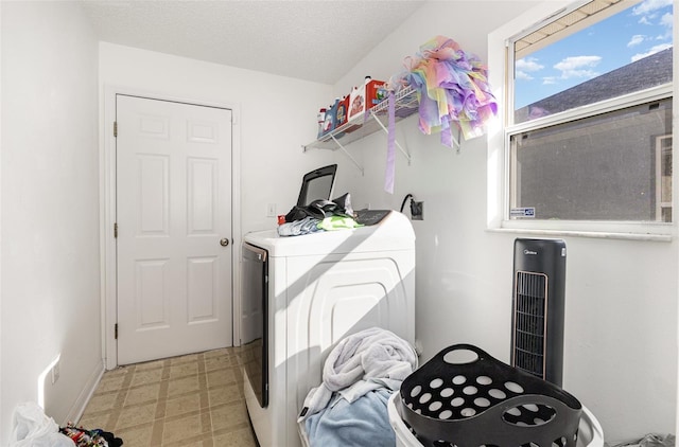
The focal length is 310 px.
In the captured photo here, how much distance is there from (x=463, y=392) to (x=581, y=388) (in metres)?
0.57

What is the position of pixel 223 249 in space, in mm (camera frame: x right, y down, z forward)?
(-1001, 224, 2662)

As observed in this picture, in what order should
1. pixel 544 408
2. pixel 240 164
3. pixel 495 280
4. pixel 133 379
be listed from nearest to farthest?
pixel 544 408
pixel 495 280
pixel 133 379
pixel 240 164

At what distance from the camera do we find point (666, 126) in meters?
0.97

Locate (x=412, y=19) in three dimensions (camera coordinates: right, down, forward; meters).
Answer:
(0.46, -1.31, 1.97)

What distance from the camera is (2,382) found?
3.55 ft

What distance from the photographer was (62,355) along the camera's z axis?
1.58 meters

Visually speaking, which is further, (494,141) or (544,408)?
(494,141)

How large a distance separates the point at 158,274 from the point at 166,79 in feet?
5.12

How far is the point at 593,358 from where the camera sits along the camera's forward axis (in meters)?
1.08

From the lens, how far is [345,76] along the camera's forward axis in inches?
111

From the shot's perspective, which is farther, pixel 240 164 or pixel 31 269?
pixel 240 164

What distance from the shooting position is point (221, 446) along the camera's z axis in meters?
1.53

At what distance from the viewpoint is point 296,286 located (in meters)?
1.23

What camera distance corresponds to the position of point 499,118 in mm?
1472

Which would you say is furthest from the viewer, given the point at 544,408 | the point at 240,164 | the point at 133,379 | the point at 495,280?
the point at 240,164

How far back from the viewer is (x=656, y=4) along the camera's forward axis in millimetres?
1011

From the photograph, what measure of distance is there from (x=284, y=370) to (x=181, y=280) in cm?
170

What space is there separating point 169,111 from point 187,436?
226cm

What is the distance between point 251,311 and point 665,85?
5.77 ft

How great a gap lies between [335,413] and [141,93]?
2.60 m

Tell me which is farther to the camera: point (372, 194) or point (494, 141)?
point (372, 194)

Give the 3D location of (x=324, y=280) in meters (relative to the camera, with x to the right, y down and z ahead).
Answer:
(-0.06, 0.24, 1.29)
